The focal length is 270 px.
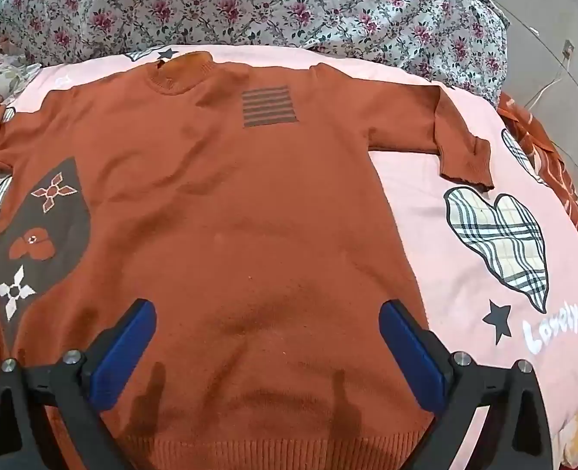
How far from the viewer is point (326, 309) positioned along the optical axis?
18.1 cm

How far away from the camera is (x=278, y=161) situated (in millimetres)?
282

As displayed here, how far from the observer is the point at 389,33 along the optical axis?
16.80 inches

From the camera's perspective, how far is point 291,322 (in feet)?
0.565

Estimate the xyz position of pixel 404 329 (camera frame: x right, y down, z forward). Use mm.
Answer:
(45, 36, 91)

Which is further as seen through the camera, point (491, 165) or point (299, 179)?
point (491, 165)

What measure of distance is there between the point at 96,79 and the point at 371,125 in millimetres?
493

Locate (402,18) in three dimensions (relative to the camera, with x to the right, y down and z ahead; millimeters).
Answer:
(267, -470, 399)

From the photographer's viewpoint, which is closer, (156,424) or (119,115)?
(156,424)

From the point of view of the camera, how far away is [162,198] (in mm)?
233

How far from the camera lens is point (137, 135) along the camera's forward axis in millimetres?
283

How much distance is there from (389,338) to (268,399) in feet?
0.282

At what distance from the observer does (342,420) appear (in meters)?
0.133

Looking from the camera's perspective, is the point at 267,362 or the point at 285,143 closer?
the point at 267,362

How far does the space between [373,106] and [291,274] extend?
30.5 cm

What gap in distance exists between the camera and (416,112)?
1.219ft

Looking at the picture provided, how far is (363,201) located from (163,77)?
0.361m

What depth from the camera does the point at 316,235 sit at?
224mm

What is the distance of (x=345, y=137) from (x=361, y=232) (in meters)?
0.137

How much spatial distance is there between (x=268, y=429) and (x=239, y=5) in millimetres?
609

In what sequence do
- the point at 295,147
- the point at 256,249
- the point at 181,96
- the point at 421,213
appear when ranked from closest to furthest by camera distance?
the point at 256,249
the point at 421,213
the point at 295,147
the point at 181,96

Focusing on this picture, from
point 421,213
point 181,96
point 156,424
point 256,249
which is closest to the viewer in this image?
point 156,424

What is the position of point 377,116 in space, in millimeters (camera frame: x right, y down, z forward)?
(130, -168, 342)
